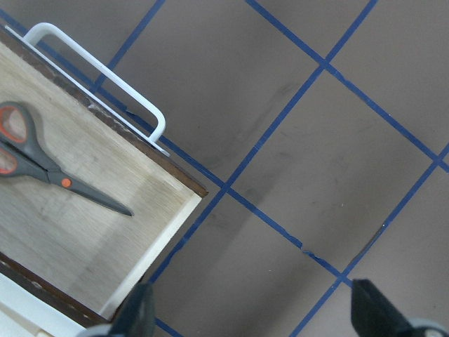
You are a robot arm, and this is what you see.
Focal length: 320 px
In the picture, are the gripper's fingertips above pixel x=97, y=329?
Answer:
Yes.
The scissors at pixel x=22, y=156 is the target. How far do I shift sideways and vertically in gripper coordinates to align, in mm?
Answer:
It's 238 millimeters left and 54 millimeters up.
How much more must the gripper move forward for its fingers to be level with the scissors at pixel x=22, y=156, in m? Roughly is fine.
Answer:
Approx. 0.21 meters.
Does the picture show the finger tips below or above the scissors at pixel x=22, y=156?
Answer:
In the picture, the finger tips are below the scissors at pixel x=22, y=156.
